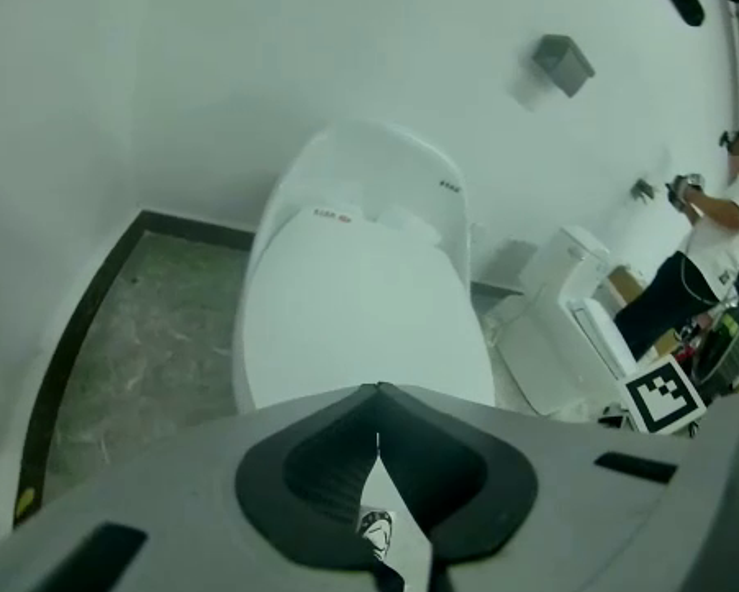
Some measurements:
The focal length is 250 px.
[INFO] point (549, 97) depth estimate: 0.567 metres
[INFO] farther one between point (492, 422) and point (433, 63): point (433, 63)
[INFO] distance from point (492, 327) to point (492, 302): 0.364 metres
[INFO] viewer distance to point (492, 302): 1.374 metres
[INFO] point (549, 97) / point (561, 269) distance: 0.641 metres
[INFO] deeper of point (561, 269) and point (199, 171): point (561, 269)
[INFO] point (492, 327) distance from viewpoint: 1.065 metres
